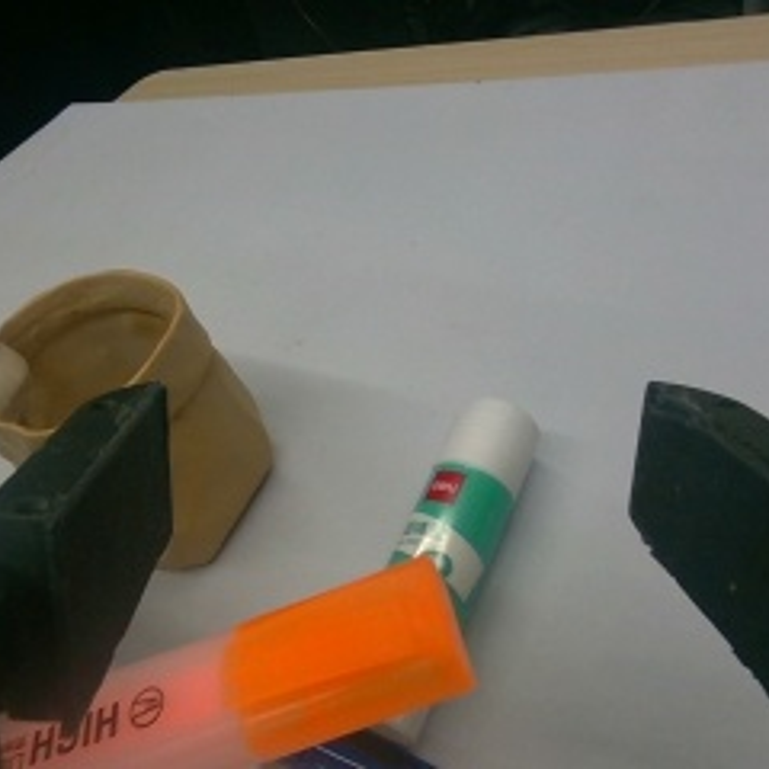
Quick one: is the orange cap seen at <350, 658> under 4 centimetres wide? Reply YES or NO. YES
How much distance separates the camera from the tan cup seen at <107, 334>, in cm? 24.4 centimetres from the camera.
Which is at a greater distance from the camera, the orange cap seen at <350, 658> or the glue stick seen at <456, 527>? the glue stick
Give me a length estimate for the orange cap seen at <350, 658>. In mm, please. Estimated 40 millimetres.
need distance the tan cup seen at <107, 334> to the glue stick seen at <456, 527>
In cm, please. I'd say 13.9 centimetres.
